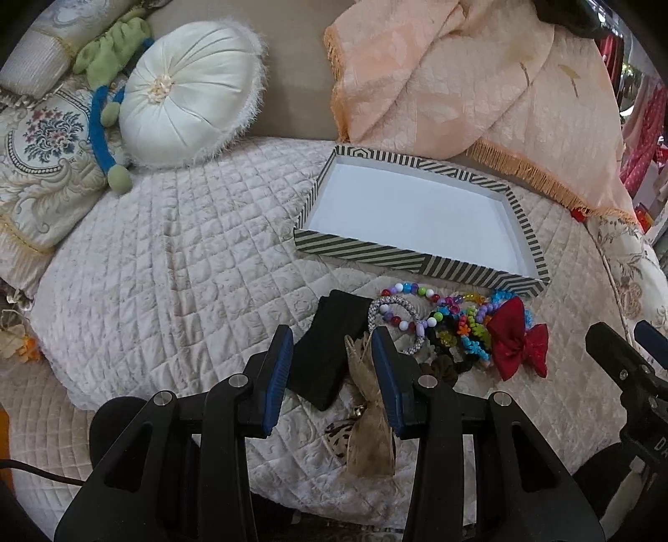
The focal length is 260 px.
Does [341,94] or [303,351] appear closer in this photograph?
[303,351]

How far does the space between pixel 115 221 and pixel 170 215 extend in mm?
146

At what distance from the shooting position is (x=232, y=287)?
0.882ft

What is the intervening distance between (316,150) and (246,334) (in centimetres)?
39.5

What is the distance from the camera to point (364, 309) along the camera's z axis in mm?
219

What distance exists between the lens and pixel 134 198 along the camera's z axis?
38.7 centimetres

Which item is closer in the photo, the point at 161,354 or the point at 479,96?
the point at 161,354

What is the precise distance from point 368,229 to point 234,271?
0.174 m

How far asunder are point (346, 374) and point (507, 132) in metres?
0.524

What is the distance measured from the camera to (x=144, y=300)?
251mm

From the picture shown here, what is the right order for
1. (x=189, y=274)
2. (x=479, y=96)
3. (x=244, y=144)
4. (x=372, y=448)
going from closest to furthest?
(x=372, y=448) < (x=189, y=274) < (x=479, y=96) < (x=244, y=144)

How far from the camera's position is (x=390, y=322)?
0.247 metres

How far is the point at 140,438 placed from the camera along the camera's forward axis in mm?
47

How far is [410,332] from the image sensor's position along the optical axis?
0.240m

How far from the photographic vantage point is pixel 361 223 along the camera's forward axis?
333 millimetres

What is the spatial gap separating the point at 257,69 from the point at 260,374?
0.549 meters

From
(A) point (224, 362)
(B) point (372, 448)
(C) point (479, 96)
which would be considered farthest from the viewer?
(C) point (479, 96)

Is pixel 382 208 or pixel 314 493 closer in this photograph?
pixel 314 493

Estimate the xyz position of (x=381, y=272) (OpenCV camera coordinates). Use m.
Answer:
(0.058, -0.002, 0.288)

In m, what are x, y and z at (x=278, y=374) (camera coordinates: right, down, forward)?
(-0.019, 0.036, 0.085)

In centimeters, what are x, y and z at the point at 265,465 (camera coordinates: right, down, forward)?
(-5.4, 16.0, 16.7)

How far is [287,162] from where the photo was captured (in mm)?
441

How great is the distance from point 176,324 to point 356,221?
0.832 ft
